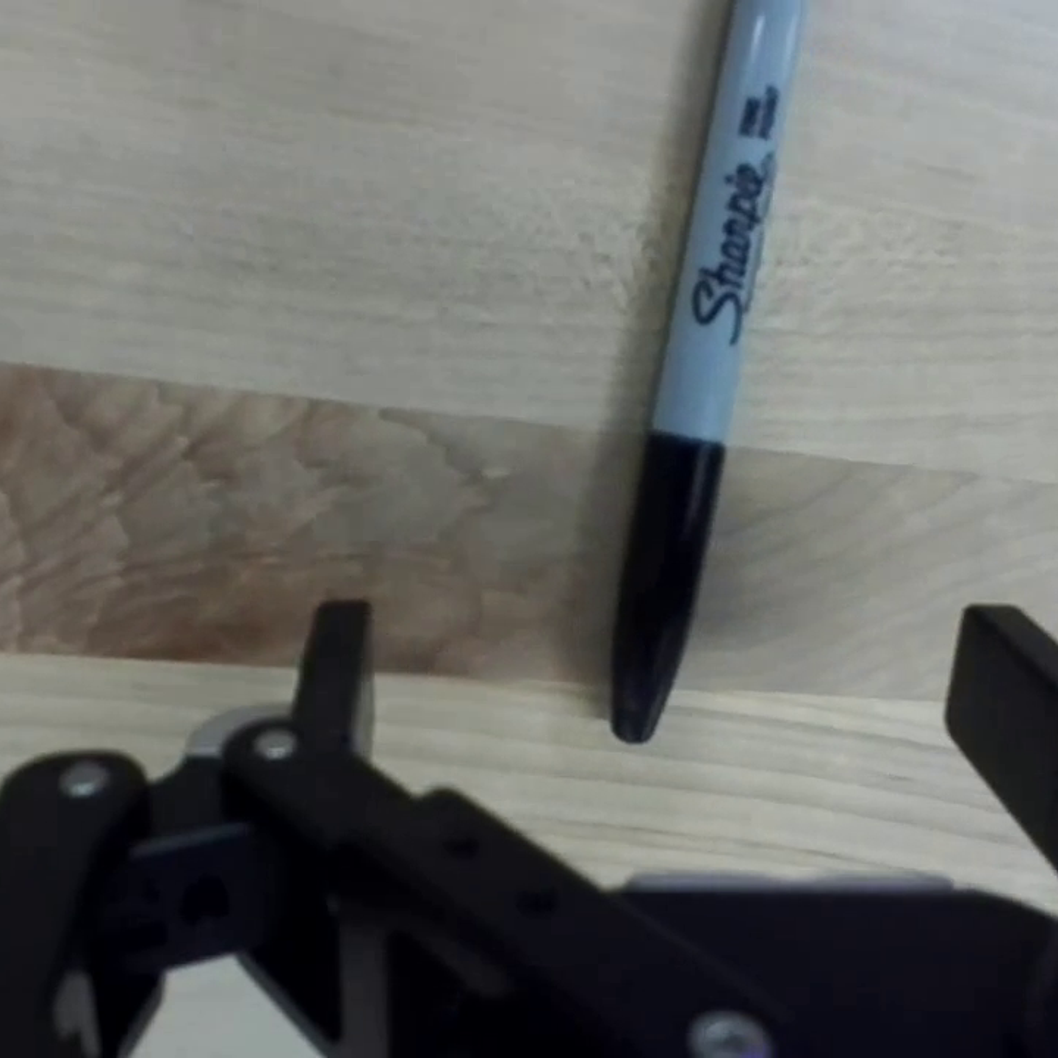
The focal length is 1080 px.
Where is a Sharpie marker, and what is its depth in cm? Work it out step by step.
Pixel: (704, 368)
Edges: (663, 361), (738, 375)
Apparent span = sqrt((738 - 663)**2 + (375 - 361)**2) = 76 px
Actual span ~ 1.2 cm
Distance = focal length * actual span / apparent span = 1080 * 1.2 / 76 = 17.1 cm
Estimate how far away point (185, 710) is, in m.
0.168
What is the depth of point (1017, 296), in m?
0.190
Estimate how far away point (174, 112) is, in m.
0.153
